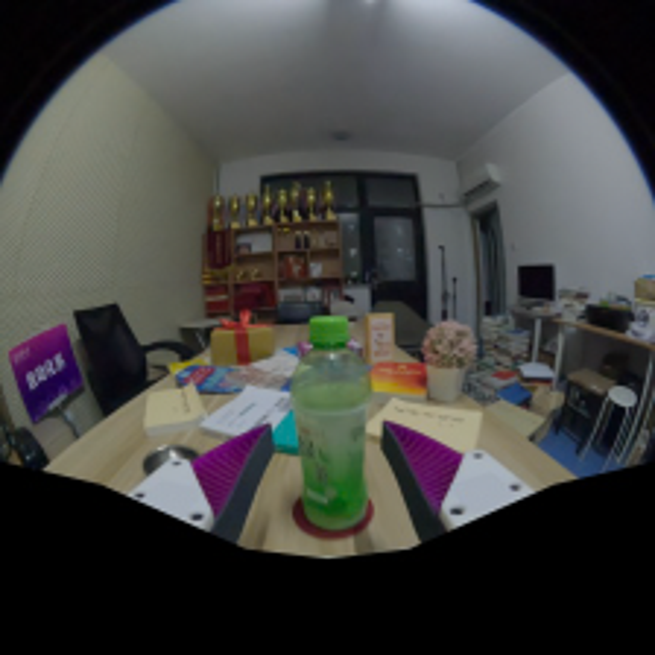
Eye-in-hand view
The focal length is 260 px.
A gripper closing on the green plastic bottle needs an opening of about 45 millimetres.
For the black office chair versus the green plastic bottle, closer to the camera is the green plastic bottle.
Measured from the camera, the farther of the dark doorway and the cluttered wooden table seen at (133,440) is the dark doorway.
